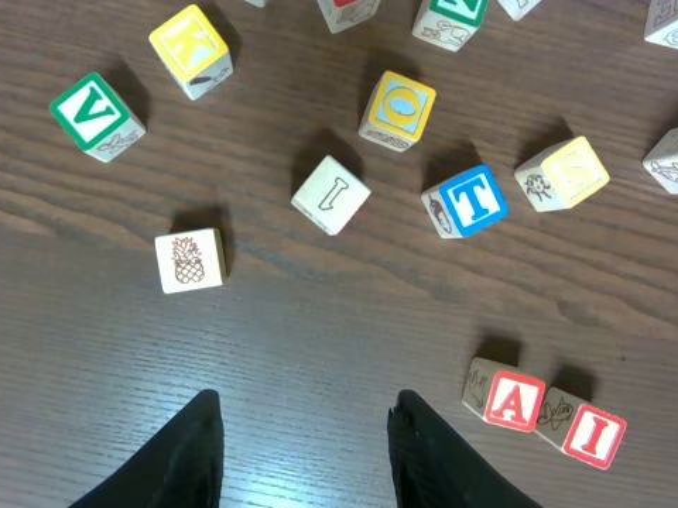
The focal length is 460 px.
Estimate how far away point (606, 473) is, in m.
0.28
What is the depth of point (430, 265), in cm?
27.4
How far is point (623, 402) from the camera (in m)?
0.28
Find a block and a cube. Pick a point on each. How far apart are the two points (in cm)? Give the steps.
Block: pixel (188, 43), depth ≈ 23.2 cm
Cube: pixel (91, 112), depth ≈ 22.9 cm
Difference across the image ≈ 6.0 cm
Depth difference = 23.2 - 22.9 = 0.3 cm
Total distance = √(difference across the image² + depth difference²) = √(6.0² + 0.3²) = 6.0 cm
